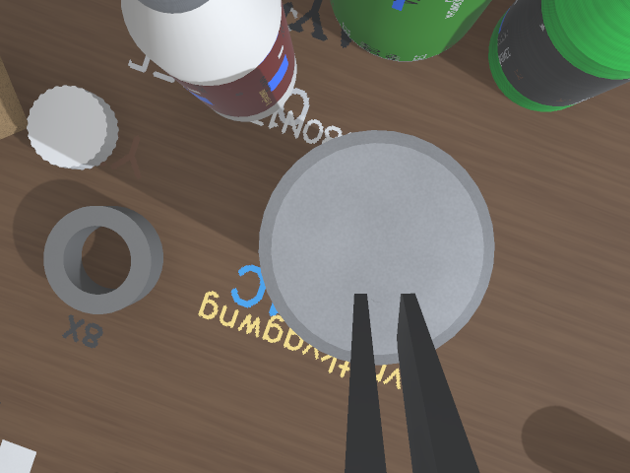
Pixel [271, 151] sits 27.5 centimetres from the camera.
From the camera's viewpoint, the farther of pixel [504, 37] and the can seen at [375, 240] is pixel [504, 37].
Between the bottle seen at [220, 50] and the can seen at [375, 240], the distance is 7.5 centimetres.
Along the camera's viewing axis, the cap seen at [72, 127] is 26.3 centimetres out.
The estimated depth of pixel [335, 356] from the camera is 15.9 centimetres.
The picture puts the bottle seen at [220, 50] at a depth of 17.1 centimetres.
